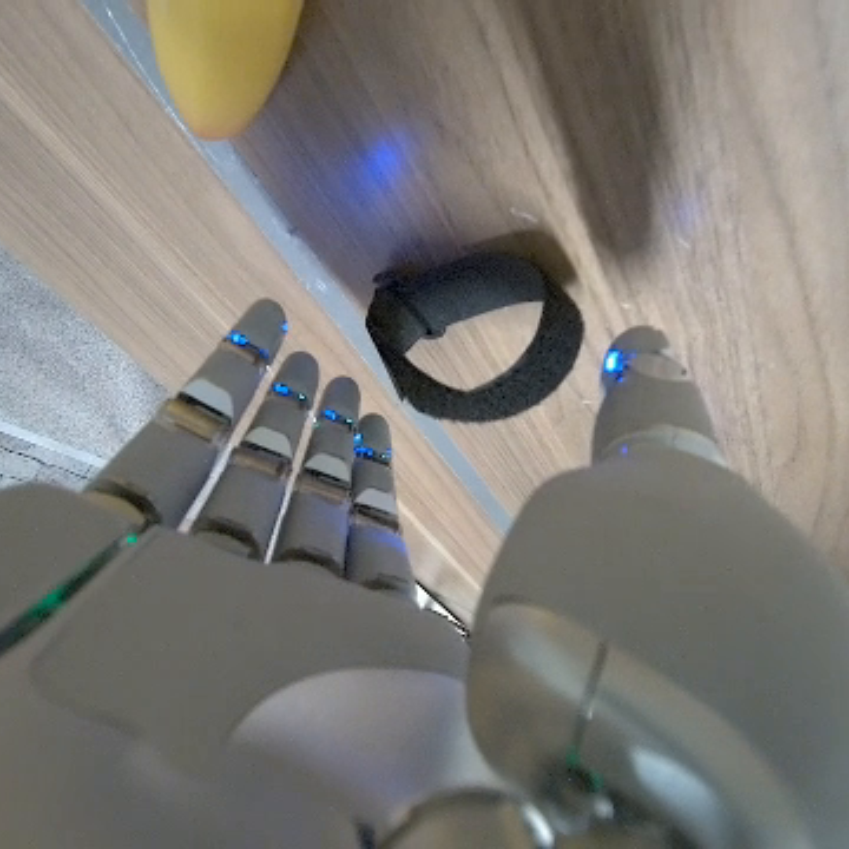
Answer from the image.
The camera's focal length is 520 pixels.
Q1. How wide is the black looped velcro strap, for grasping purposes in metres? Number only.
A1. 0.063

